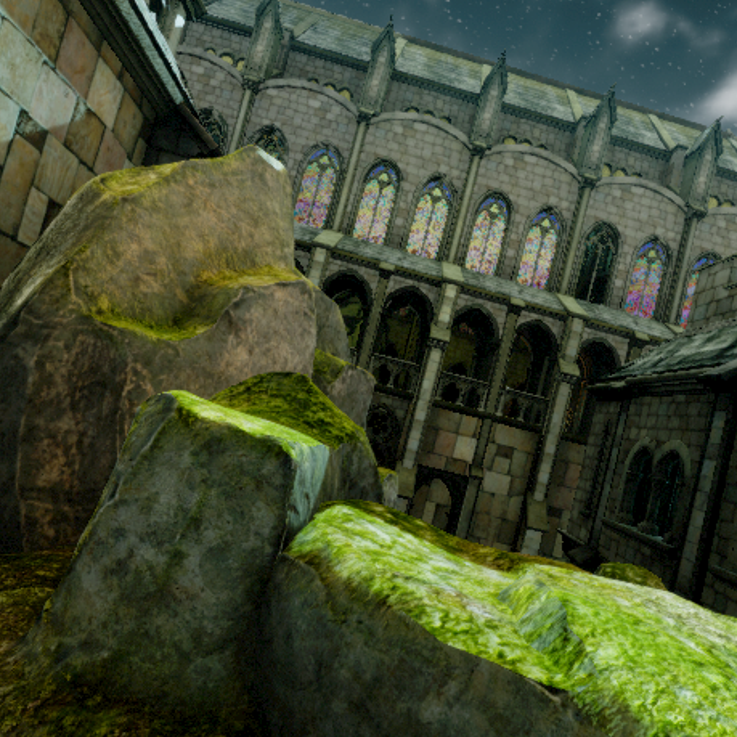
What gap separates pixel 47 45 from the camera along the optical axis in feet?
18.9

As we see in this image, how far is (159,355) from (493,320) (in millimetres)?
20929

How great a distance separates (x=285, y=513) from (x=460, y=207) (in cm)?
2635

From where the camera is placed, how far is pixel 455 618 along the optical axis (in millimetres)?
1590

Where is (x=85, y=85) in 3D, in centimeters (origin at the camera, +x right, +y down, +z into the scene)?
(-332, -333, 648)

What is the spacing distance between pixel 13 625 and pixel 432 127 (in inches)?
1133

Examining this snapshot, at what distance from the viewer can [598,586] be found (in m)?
2.15

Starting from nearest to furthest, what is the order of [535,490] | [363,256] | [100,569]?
[100,569] → [535,490] → [363,256]

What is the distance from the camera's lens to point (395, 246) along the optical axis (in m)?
26.7

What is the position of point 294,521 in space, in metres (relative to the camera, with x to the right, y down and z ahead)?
(-0.32, 0.68, 2.28)

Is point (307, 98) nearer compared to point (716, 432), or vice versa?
point (716, 432)

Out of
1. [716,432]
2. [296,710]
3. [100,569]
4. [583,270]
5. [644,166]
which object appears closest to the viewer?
[296,710]

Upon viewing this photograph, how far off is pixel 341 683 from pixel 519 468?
22418mm

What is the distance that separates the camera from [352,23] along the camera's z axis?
36098 millimetres

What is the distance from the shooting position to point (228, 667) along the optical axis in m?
2.00

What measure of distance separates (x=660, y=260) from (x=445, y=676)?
3067 cm

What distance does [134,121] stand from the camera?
25.1 feet

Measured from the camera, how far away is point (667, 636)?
1.61 m

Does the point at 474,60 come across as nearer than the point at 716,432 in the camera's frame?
No

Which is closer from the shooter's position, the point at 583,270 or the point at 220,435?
the point at 220,435

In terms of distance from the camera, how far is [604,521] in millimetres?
11558

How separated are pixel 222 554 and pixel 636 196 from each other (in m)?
30.7

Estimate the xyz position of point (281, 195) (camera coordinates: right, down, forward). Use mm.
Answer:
(-1069, -2169, 6678)
